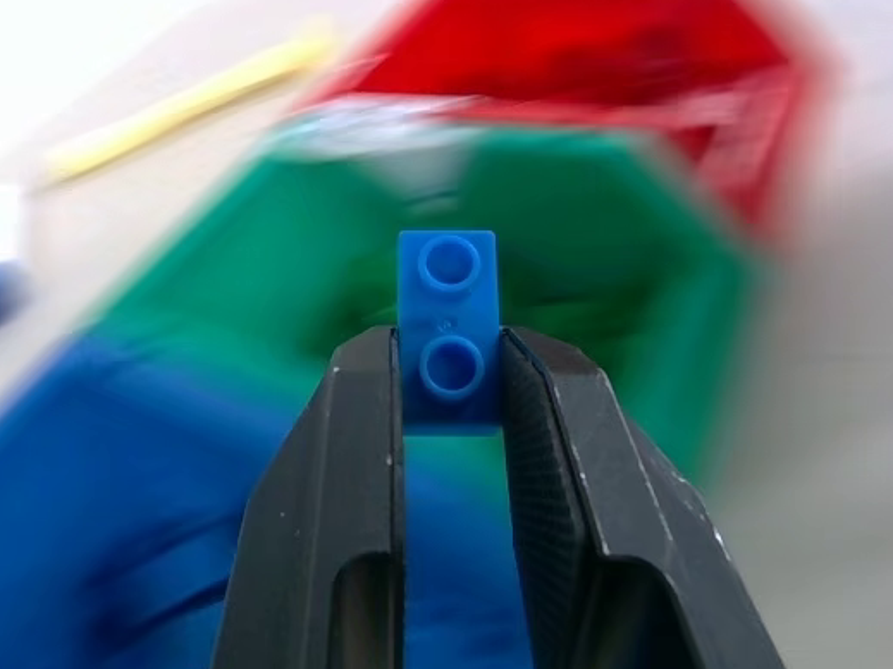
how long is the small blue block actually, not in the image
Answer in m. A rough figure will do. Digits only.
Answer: 0.03
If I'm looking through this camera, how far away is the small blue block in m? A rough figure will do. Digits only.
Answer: 0.10
